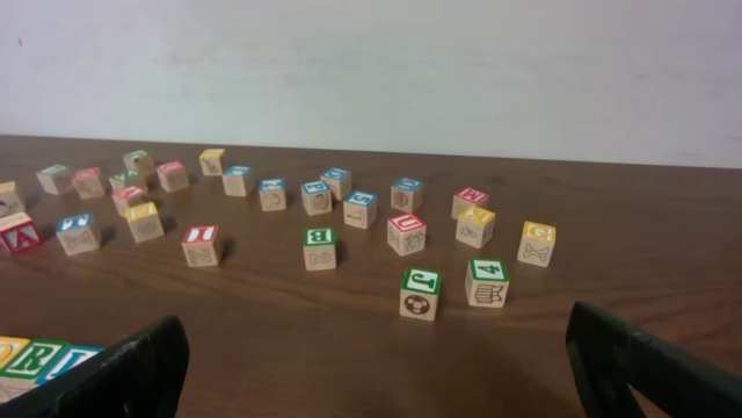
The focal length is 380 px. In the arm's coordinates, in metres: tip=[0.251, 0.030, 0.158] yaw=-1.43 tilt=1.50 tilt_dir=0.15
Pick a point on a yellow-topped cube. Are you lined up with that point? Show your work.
Yellow-topped cube: at (539, 233)
Going straight down, the gripper lands: below the image
Offset right in the image: about 0.165 m
Offset up in the image: about 0.247 m
Image right, in the arm's axes = (cos(yaw), sin(yaw)) = (cos(-1.43), sin(-1.43)) = (0.140, -0.990)
Image up, in the arm's axes = (-sin(yaw), cos(yaw)) = (0.990, 0.140)
Move = offset right * image right + offset up * image up = 0.165 * (0.140, -0.990) + 0.247 * (0.990, 0.140) = (0.268, -0.129) m
Goal = tip + move = (0.251, 0.030) + (0.268, -0.129) = (0.519, -0.099) m
Length of the move = sqrt(0.268^2 + (-0.129)^2) = 0.297 m
Lined up (within 0.02 m)? 0.297 >= 0.02, so no
